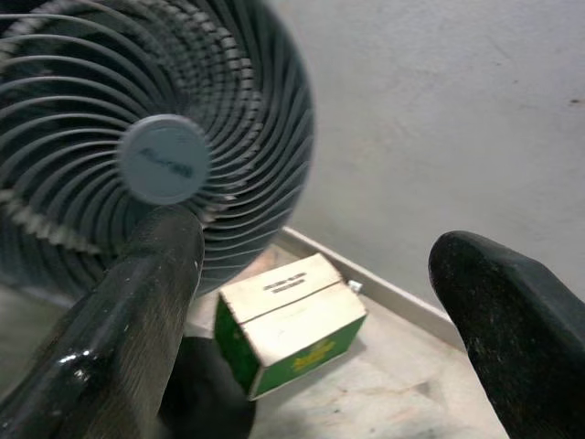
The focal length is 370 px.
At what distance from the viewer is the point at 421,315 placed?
965mm

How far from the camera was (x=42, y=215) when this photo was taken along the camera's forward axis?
0.728ft

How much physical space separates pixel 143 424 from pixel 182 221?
0.146ft

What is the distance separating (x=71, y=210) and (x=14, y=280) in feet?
0.171

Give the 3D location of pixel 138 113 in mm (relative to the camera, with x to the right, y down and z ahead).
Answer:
(-96, -64, 223)

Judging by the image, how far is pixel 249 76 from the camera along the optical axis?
0.263m

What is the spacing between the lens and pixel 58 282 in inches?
9.42

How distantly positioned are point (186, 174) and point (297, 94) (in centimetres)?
10.6

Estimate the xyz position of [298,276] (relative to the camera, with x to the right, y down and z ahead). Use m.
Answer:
(0.003, 0.129, 0.846)

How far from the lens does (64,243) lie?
23.6cm

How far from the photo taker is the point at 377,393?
0.860m

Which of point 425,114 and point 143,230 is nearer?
point 143,230

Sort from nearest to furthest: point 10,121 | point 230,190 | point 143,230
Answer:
point 143,230 → point 10,121 → point 230,190

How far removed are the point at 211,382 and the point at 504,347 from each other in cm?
84.8

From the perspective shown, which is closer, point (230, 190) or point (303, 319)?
point (230, 190)

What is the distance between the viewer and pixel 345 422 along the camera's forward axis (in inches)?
31.98

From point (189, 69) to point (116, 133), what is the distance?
61 mm

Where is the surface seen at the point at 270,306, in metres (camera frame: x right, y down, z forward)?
(-0.056, 0.182, 0.778)

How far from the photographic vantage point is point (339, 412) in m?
0.823

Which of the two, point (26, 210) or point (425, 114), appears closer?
point (26, 210)

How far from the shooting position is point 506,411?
0.071 meters

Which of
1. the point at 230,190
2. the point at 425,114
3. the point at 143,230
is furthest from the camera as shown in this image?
the point at 425,114

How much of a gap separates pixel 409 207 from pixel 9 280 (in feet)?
2.453
